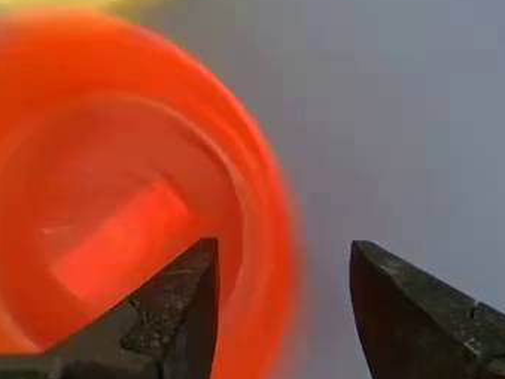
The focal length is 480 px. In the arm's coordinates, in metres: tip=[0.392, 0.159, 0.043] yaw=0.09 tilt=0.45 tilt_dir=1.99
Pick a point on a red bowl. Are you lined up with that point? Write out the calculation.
Red bowl: at (58, 233)
Where the gripper would land: (296, 242)
Error right in the image: about -0.075 m
Error up in the image: about 0.004 m
Image right, in the arm's axes = (cos(yaw), sin(yaw)) = (cos(0.09), sin(0.09)) = (0.996, 0.090)
Image up, in the arm's axes = (-sin(yaw), cos(yaw)) = (-0.090, 0.996)
Move = error right * image right + error up * image up = -0.075 * (0.996, 0.090) + 0.004 * (-0.090, 0.996) = (-0.075, -0.003) m
Goal = tip + move = (0.392, 0.159) + (-0.075, -0.003) = (0.317, 0.156) m
Length of the move = sqrt((-0.075)^2 + (-0.003)^2) = 0.075 m
Lined up (within 0.02 m)? 0.075 >= 0.02, so no
